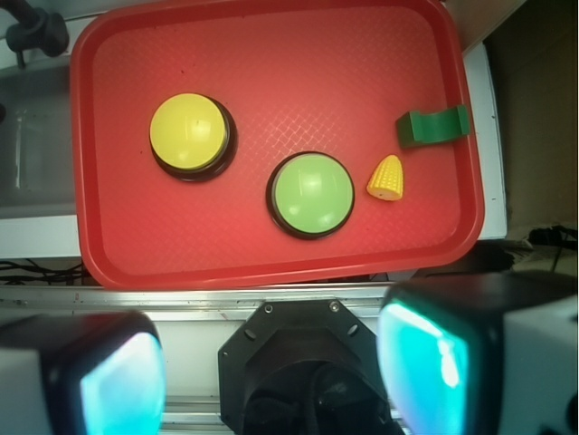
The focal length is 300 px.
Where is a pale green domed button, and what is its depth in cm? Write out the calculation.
Position in the image: (312, 192)
Endpoints: (267, 196), (354, 196)
Span in pixels = 354 - 267 = 87 px
Actual span ≈ 8.1 cm
Depth = focal length * actual span / span in pixels = 300 * 8.1 / 87 = 27.9 cm
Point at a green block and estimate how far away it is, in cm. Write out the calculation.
Position in the image: (433, 125)
Endpoints: (398, 131), (469, 122)
Span in pixels = sqrt((469 - 398)^2 + (131 - 122)^2) = 72 px
Actual span ≈ 7.0 cm
Depth = focal length * actual span / span in pixels = 300 * 7.0 / 72 = 29.2 cm
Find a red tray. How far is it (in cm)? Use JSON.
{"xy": [272, 37], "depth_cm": 31.0}
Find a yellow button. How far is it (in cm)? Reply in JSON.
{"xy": [187, 133], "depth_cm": 26.9}
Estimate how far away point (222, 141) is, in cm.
27.5
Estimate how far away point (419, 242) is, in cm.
30.7
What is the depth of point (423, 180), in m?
0.31
